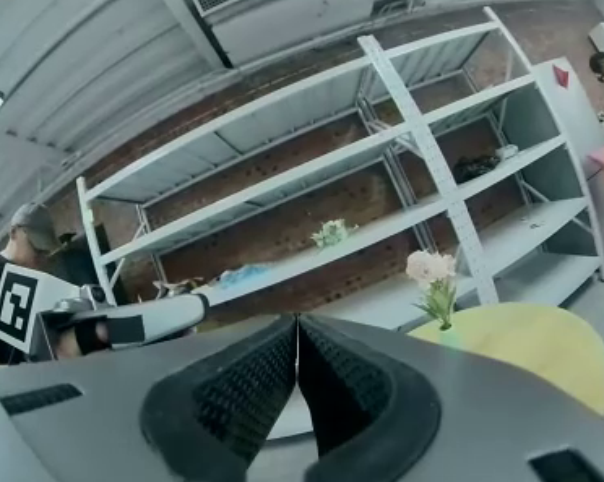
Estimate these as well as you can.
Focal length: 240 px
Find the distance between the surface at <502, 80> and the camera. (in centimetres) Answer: 155.6 centimetres.
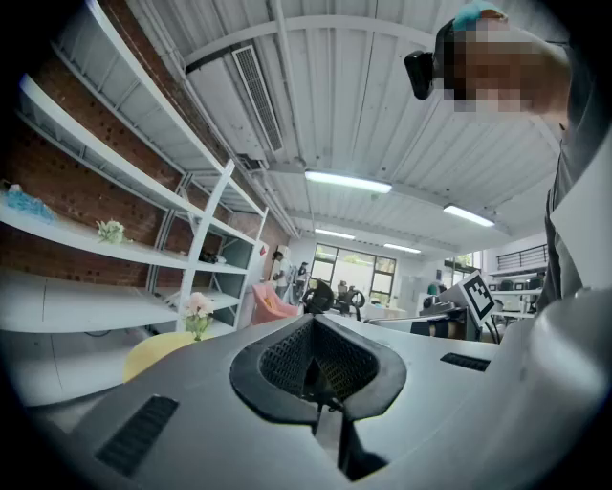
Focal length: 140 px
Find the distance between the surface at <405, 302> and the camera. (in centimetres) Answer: 471.1 centimetres.
